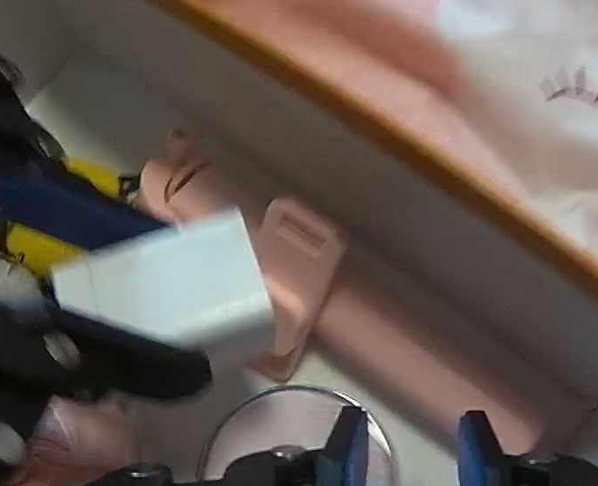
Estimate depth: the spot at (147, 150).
Close to 28.2 cm.
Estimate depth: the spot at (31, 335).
Close to 12.0 cm.
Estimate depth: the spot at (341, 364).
Close to 23.9 cm.
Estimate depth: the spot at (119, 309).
Close to 15.8 cm.
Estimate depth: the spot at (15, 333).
Close to 11.5 cm.
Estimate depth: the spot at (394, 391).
Close to 22.6 cm.
